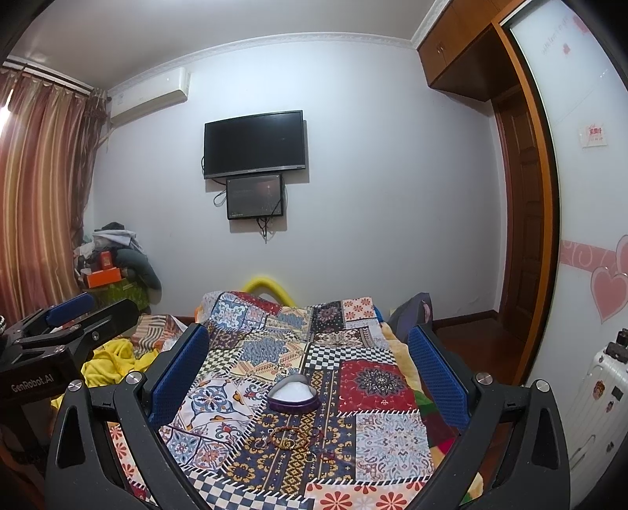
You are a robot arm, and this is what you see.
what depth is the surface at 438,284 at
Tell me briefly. The depth is 172.4 centimetres.
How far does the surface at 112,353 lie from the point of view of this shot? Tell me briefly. It's 58.3 centimetres away.
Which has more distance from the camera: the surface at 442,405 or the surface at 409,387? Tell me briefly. The surface at 409,387, it's more distant.
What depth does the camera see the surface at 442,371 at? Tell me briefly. Somewhere near 7.8 centimetres.
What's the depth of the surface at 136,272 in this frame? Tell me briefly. The surface at 136,272 sits about 155.1 centimetres away.
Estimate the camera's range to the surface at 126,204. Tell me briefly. I'd estimate 165.2 centimetres.
